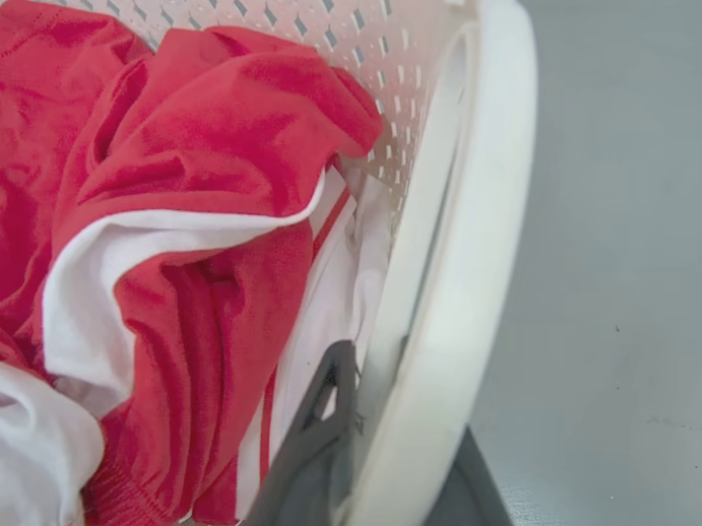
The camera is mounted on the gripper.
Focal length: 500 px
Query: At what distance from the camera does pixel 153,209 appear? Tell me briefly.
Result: The range from the camera to pixel 153,209 is 134 mm.
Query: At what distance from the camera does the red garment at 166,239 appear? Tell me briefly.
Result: The range from the camera to the red garment at 166,239 is 136 mm.
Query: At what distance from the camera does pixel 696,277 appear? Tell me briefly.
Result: The range from the camera to pixel 696,277 is 285 mm.
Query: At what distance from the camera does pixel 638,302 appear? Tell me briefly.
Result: The range from the camera to pixel 638,302 is 285 mm.
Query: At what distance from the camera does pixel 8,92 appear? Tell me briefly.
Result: The range from the camera to pixel 8,92 is 197 mm.
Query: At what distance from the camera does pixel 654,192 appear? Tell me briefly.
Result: The range from the camera to pixel 654,192 is 294 mm.
